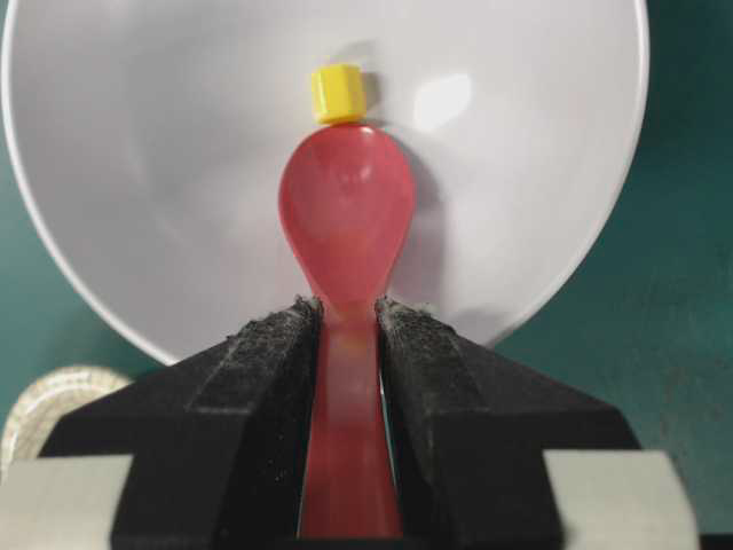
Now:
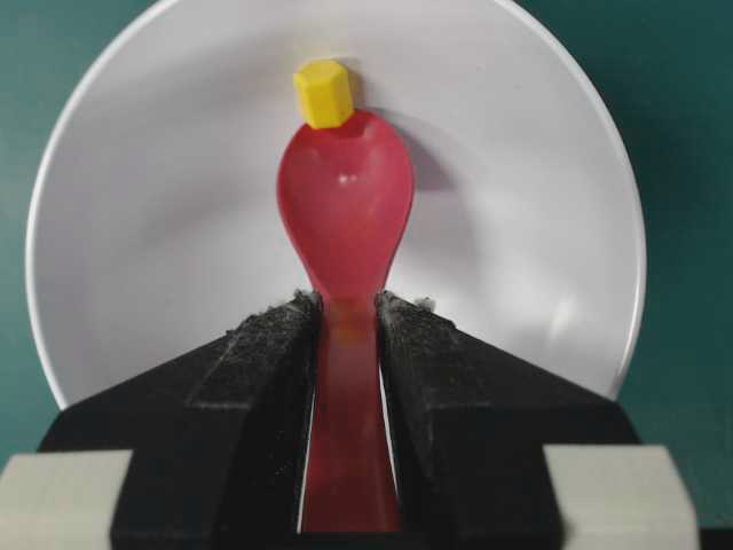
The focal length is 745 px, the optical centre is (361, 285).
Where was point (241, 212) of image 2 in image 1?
[240, 25]
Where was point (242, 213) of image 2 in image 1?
[241, 27]
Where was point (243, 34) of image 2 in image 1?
out of view
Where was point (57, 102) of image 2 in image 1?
out of view
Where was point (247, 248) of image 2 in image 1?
[248, 65]
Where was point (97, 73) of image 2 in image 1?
out of view
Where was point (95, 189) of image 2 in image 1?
out of view
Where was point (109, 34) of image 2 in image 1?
out of view
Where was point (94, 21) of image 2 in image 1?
out of view
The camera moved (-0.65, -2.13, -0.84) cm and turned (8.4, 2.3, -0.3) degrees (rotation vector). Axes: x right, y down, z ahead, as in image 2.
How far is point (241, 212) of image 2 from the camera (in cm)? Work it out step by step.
Match in image 1: (240, 25)
Lens distortion: small
Without the rotation = (240, 25) rotated by (-8.4, -2.3, 0.3) degrees = (215, 140)
Disparity in y = 140 - 212 = -72 px
Pixels from centre = 140 - 285 = -145 px
Depth = (focal length × move down - pixels from centre × move ahead) / disparity = (745 × (-2.13) - (-145) × (-0.84)) / (-72) = (-1586.85 - 121.8) / (-72) = -1708.65 / (-72) = 23.7 cm
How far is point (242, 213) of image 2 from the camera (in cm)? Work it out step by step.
Match in image 1: (241, 27)
Lens distortion: small
Without the rotation = (241, 27) rotated by (-8.4, -2.3, 0.3) degrees = (216, 142)
Disparity in y = 142 - 213 = -71 px
Pixels from centre = 142 - 285 = -143 px
Depth = (focal length × move down - pixels from centre × move ahead) / disparity = (745 × (-2.13) - (-143) × (-0.84)) / (-71) = (-1586.85 - 120.12) / (-71) = -1706.97 / (-71) = 24.0 cm
